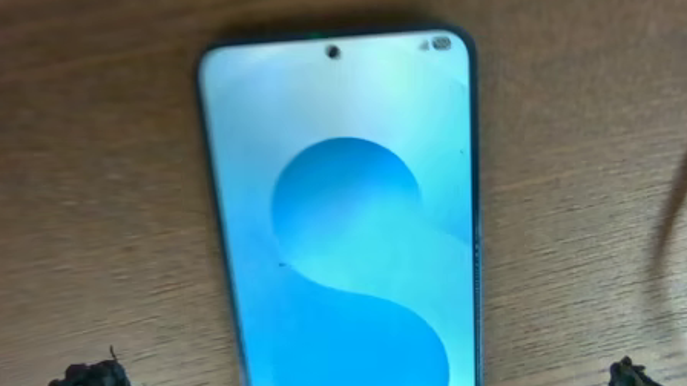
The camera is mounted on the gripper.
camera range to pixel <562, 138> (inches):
5.7
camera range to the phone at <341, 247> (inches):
5.7
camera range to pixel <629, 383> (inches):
3.3
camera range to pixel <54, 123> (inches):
6.0
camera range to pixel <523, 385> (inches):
6.4
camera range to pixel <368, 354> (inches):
6.0
